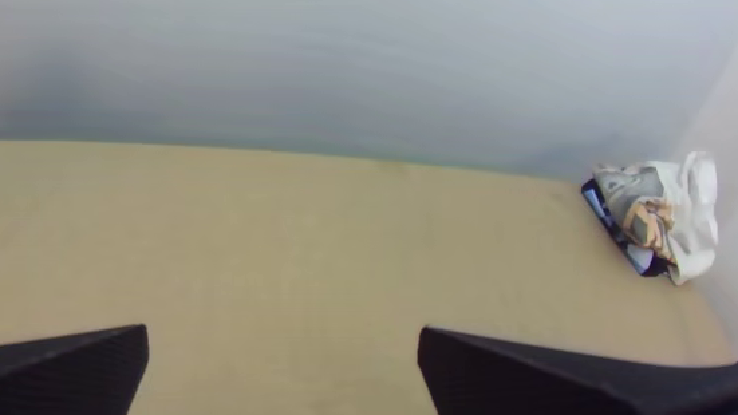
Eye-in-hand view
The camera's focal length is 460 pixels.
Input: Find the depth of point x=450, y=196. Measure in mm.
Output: 606mm.
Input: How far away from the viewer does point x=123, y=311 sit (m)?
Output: 0.330m.
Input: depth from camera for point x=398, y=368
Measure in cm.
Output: 39.0cm.
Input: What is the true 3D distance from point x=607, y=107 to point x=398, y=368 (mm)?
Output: 746mm.
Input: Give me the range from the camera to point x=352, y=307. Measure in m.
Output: 0.421m.
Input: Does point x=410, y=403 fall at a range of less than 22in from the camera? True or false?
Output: True.
